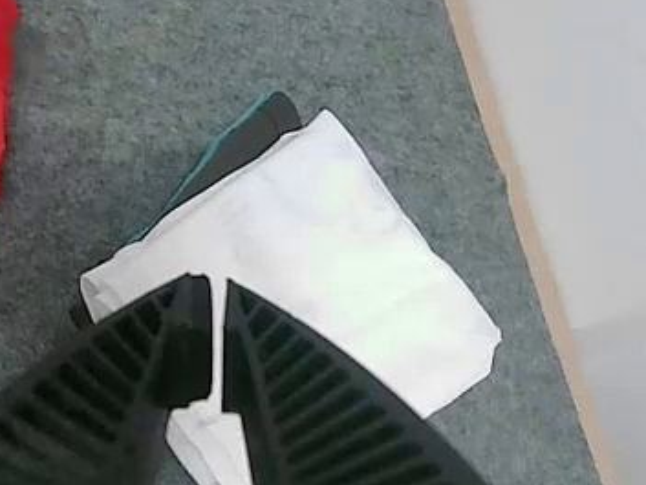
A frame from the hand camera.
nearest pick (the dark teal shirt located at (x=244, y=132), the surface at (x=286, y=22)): dark teal shirt located at (x=244, y=132)
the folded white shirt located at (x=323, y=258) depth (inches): 15.1
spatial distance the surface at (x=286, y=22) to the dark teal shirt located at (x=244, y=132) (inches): 5.0
